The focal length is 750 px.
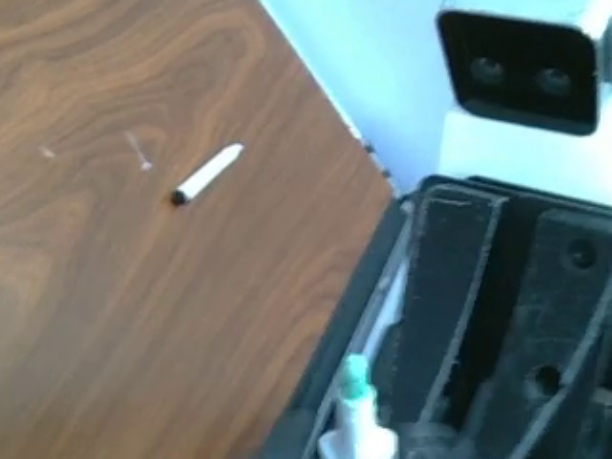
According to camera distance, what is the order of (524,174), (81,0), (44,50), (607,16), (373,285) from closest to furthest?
(607,16)
(524,174)
(44,50)
(81,0)
(373,285)

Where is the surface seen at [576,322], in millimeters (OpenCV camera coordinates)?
(67, 23, 176)

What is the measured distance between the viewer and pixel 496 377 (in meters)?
0.179

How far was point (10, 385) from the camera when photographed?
1.153 feet

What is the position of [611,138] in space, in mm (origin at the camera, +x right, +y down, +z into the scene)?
(81, -24, 193)

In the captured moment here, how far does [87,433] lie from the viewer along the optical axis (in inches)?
14.51

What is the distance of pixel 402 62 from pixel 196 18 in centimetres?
20.4

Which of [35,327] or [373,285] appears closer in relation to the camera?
[35,327]

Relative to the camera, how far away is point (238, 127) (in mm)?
552

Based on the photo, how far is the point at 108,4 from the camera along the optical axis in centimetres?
50.0

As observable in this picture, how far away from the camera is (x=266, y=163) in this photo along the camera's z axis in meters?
0.561

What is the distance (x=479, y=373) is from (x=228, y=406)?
28.0 cm

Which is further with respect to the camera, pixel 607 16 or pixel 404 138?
pixel 404 138

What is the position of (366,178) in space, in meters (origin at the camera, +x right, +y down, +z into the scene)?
(0.054, -0.043, 0.661)

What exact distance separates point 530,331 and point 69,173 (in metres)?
0.312

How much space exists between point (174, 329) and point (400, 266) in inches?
10.43

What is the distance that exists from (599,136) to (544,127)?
16 mm

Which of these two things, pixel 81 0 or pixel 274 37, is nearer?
pixel 81 0

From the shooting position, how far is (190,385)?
16.82 inches

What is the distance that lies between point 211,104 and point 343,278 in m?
0.160

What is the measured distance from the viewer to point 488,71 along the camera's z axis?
7.79 inches

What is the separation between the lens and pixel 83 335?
0.390m

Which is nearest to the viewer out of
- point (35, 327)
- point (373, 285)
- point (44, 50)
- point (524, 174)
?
point (524, 174)
